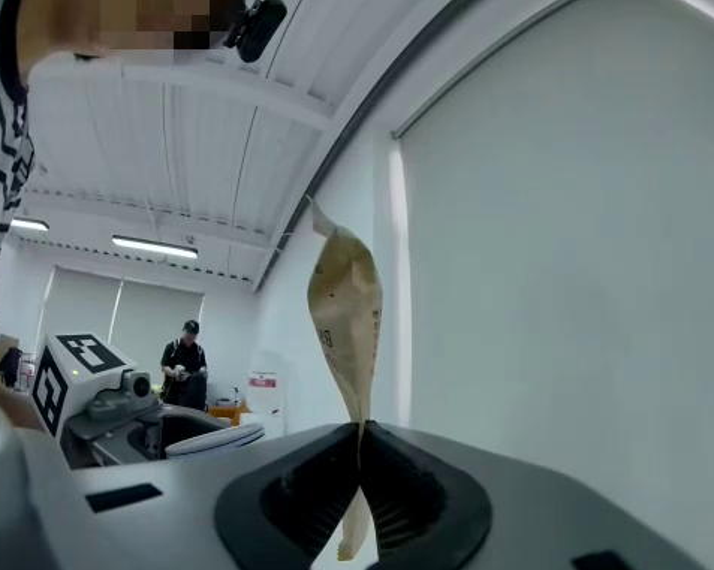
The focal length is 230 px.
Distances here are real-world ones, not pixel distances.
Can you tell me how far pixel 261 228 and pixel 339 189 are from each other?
1.64m

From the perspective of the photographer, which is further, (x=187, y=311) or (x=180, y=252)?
(x=187, y=311)

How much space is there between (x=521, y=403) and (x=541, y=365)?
10.3cm

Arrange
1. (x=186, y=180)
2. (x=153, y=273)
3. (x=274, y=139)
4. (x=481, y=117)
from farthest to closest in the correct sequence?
(x=153, y=273)
(x=186, y=180)
(x=274, y=139)
(x=481, y=117)

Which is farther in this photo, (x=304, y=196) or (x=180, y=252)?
(x=180, y=252)

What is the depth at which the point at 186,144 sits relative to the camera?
1.49m

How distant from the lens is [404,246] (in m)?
0.96

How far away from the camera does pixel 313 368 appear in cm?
113.2

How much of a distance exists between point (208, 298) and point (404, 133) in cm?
395.3

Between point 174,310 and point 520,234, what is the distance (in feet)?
14.95

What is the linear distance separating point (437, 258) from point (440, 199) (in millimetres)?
252

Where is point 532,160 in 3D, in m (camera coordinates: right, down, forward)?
(0.522, -0.389, 0.544)

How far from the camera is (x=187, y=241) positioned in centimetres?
276.9

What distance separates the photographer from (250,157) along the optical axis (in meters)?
1.73

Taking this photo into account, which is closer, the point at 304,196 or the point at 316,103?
the point at 316,103

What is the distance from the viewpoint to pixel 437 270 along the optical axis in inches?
30.85

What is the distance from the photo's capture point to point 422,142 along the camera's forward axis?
1.04 m

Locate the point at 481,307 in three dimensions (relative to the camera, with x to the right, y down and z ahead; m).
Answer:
(0.360, 0.060, 0.603)

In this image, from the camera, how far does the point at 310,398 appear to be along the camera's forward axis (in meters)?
1.08

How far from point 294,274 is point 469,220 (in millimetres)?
1545

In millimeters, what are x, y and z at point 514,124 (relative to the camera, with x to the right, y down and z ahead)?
(535, -569, 610)

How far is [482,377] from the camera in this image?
0.54m

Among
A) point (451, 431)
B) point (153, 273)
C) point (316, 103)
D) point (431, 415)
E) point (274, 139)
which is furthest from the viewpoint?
point (153, 273)
